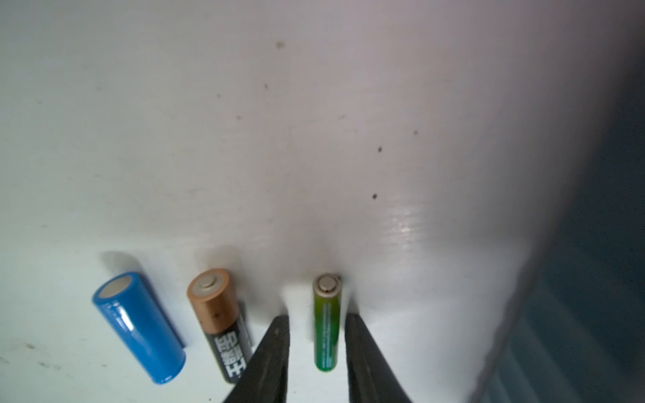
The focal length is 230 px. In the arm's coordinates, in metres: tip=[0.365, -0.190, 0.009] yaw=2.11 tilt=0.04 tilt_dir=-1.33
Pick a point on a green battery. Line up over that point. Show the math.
Green battery: pixel (327, 321)
Going straight down, the gripper lands at: (320, 326)
Gap right in the picture ≈ 0.003 m
Gap up in the picture ≈ 0.015 m
Picture right, in the arm's axes = (cos(yaw), sin(yaw)) = (cos(2.11), sin(2.11)) = (-0.513, 0.858)
Picture up, in the arm's axes = (-sin(yaw), cos(yaw)) = (-0.858, -0.513)
Move = gap right × picture right + gap up × picture up = 0.003 × (-0.513, 0.858) + 0.015 × (-0.858, -0.513) = (-0.014, -0.005) m
Goal = tip + move = (0.365, -0.190) + (-0.014, -0.005) = (0.351, -0.195) m
Distance to move = √((-0.014)² + (-0.005)²) = 0.015 m
Lined up before moving (within 0.02 m)? 0.015 < 0.02, so yes
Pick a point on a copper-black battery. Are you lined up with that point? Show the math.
Copper-black battery: pixel (220, 321)
Going straight down, the gripper lands at: (320, 326)
Gap right in the picture ≈ -0.034 m
Gap up in the picture ≈ 0.017 m
Picture right, in the arm's axes = (cos(yaw), sin(yaw)) = (cos(2.11), sin(2.11)) = (-0.513, 0.858)
Picture up, in the arm's axes = (-sin(yaw), cos(yaw)) = (-0.858, -0.513)
Move = gap right × picture right + gap up × picture up = -0.034 × (-0.513, 0.858) + 0.017 × (-0.858, -0.513) = (0.003, -0.038) m
Goal = tip + move = (0.365, -0.190) + (0.003, -0.038) = (0.368, -0.228) m
Distance to move = √(0.003² + (-0.038)²) = 0.038 m
Lined up (within 0.02 m)? 0.038 ≥ 0.02, so no
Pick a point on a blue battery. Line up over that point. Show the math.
Blue battery: pixel (139, 327)
Going straight down, the gripper lands at: (320, 326)
Gap right in the picture ≈ -0.067 m
Gap up in the picture ≈ 0.010 m
Picture right, in the arm's axes = (cos(yaw), sin(yaw)) = (cos(2.11), sin(2.11)) = (-0.513, 0.858)
Picture up, in the arm's axes = (-sin(yaw), cos(yaw)) = (-0.858, -0.513)
Move = gap right × picture right + gap up × picture up = -0.067 × (-0.513, 0.858) + 0.010 × (-0.858, -0.513) = (0.026, -0.063) m
Goal = tip + move = (0.365, -0.190) + (0.026, -0.063) = (0.391, -0.253) m
Distance to move = √(0.026² + (-0.063)²) = 0.068 m
Lined up before moving (within 0.02 m)? 0.068 ≥ 0.02, so no
